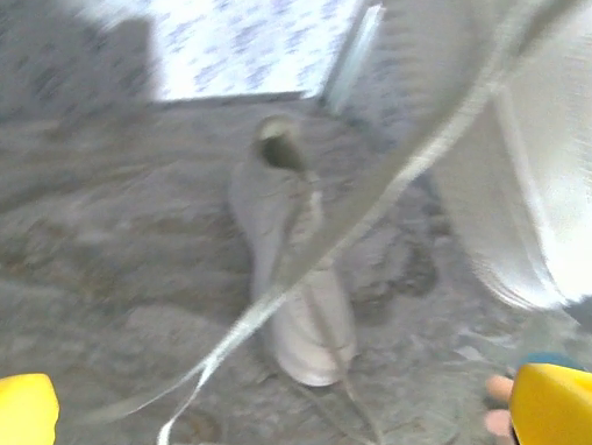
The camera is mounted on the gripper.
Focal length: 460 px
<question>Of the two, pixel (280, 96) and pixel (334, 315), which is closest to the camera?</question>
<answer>Pixel (334, 315).</answer>
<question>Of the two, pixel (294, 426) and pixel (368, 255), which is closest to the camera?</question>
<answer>Pixel (294, 426).</answer>
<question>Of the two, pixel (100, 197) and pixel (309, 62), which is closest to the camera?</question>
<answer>Pixel (100, 197).</answer>
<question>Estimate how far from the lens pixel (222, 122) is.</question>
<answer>68.8 cm.</answer>
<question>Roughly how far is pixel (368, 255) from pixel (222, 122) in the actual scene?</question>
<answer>29.9 cm.</answer>
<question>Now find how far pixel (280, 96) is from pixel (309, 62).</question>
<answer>8.3 cm.</answer>
